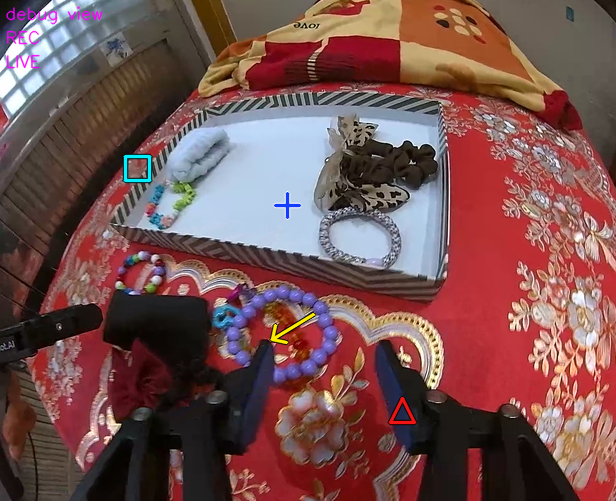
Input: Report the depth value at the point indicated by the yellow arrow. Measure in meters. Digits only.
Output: 0.168
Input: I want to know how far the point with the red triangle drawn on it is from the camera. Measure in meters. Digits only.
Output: 0.066
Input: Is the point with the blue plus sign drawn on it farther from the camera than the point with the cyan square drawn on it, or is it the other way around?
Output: point with the cyan square drawn on it
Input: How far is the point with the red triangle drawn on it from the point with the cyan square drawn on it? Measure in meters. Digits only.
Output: 0.505
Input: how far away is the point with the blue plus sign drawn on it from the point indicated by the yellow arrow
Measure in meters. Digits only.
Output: 0.116
